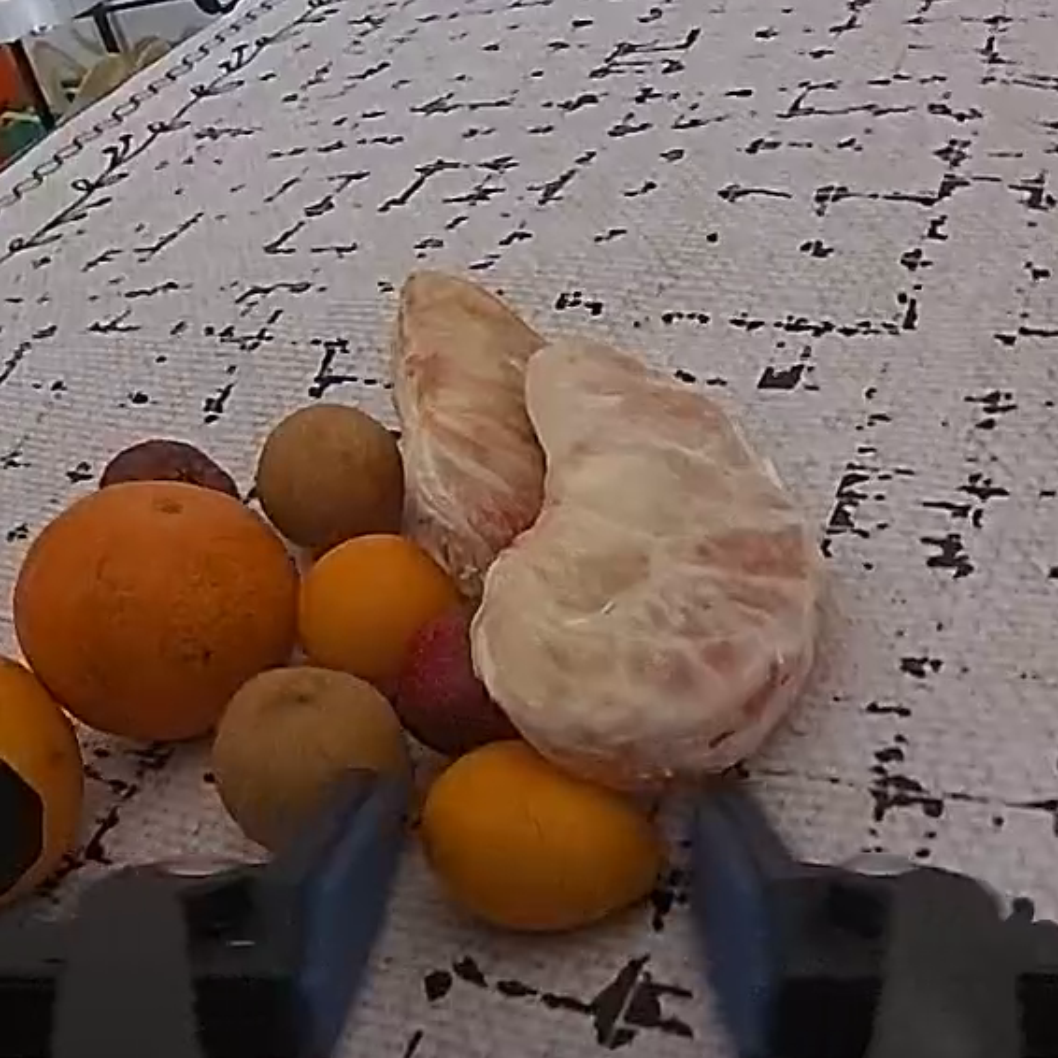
**Question:** To keep a tool well away from the small round yellow-brown fruit @ (305, 726), on which side of the small round yellow-orange fruit @ (533, 843) should it wait, right or left in the image?
**Answer:** right

**Question:** Which vertical edge of the picture, left or right, is furthest from the small round yellow-brown fruit @ (305, 726)?
**Answer:** right

